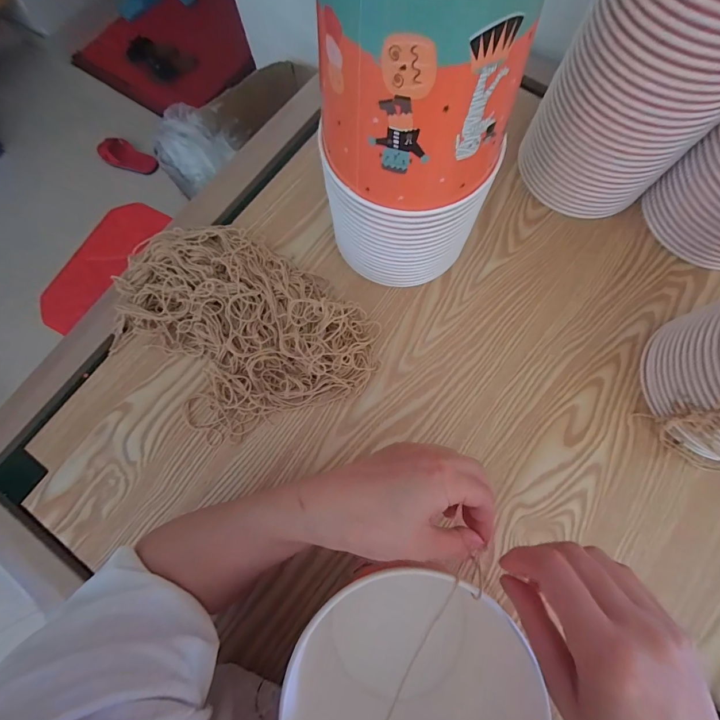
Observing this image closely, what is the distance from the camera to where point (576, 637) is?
0.150 m

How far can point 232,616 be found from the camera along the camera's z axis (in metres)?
0.336

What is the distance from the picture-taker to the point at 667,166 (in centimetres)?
37.1

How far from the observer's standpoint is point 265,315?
380 mm

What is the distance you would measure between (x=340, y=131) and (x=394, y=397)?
0.830 ft

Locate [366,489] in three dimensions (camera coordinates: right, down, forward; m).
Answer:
(0.004, 0.075, 0.194)

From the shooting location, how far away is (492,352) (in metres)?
0.387

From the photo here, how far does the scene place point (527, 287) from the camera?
0.402m

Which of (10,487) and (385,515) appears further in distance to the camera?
(10,487)

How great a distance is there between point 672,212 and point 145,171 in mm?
1698

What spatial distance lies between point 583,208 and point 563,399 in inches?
9.45

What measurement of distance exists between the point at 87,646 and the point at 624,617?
0.283 meters

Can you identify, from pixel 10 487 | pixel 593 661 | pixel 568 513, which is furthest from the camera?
pixel 10 487

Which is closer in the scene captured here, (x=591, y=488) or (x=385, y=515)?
(x=385, y=515)

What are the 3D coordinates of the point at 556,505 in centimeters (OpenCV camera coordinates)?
(20.8, 15.4, 34.7)

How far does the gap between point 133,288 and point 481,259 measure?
1.320 ft

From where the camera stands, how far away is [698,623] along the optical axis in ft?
1.021

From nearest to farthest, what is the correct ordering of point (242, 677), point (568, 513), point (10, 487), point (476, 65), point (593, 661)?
1. point (593, 661)
2. point (476, 65)
3. point (242, 677)
4. point (568, 513)
5. point (10, 487)

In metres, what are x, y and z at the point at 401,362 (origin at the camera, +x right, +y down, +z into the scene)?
(0.049, 0.004, 0.389)

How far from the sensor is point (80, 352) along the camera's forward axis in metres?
0.416

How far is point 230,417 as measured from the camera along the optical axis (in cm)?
37.8

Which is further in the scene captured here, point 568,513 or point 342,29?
point 568,513

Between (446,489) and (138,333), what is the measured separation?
387mm
